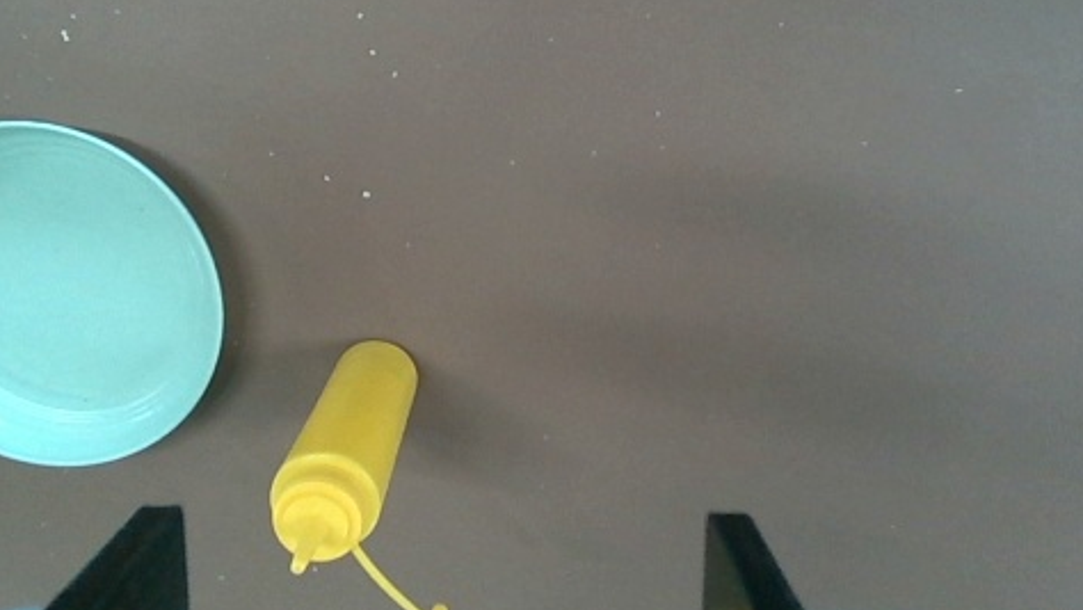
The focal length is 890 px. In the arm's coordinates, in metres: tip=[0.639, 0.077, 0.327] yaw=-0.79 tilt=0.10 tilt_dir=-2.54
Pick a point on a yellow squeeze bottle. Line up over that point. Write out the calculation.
Yellow squeeze bottle: at (327, 496)
Where the gripper would land: (497, 191)
Error right in the image ~ -0.066 m
Error up in the image ~ -0.095 m
Image right, in the arm's axes = (cos(yaw), sin(yaw)) = (cos(-0.79), sin(-0.79)) = (0.704, -0.710)
Image up, in the arm's axes = (-sin(yaw), cos(yaw)) = (0.710, 0.704)
Move = error right * image right + error up * image up = -0.066 * (0.704, -0.710) + (-0.095) * (0.710, 0.704) = (-0.114, -0.020) m
New position = tip + move = (0.639, 0.077) + (-0.114, -0.020) = (0.525, 0.057) m
Length of the move = sqrt((-0.114)**2 + (-0.020)**2) = 0.116 m
Already lined up (within 0.02 m)? 0.116 >= 0.02, so no
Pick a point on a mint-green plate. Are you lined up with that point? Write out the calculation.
Mint-green plate: at (37, 279)
Where the gripper would land: (497, 191)
Error right in the image ~ -0.260 m
Error up in the image ~ -0.048 m
Image right, in the arm's axes = (cos(yaw), sin(yaw)) = (cos(-0.79), sin(-0.79)) = (0.704, -0.710)
Image up, in the arm's axes = (-sin(yaw), cos(yaw)) = (0.710, 0.704)
Move = error right * image right + error up * image up = -0.260 * (0.704, -0.710) + (-0.048) * (0.710, 0.704) = (-0.217, 0.151) m
New position = tip + move = (0.639, 0.077) + (-0.217, 0.151) = (0.422, 0.228) m
Length of the move = sqrt((-0.217)**2 + 0.151**2) = 0.264 m
Lined up (within 0.02 m)? 0.264 >= 0.02, so no
